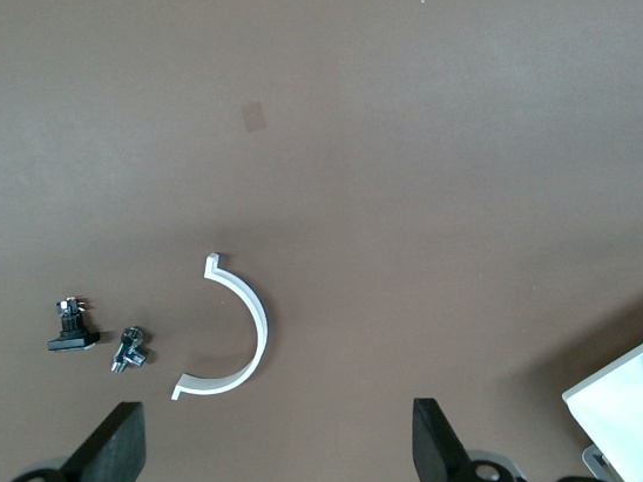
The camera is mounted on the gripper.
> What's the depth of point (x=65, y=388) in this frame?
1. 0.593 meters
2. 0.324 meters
1
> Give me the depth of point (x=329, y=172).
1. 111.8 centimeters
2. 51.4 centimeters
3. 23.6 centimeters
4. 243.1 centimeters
2
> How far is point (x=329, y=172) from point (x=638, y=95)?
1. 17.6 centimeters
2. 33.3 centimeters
2
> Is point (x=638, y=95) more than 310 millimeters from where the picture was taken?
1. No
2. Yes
2
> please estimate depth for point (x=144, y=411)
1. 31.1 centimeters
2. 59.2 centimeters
2
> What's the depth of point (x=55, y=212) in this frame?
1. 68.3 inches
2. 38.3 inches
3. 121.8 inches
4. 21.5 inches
4
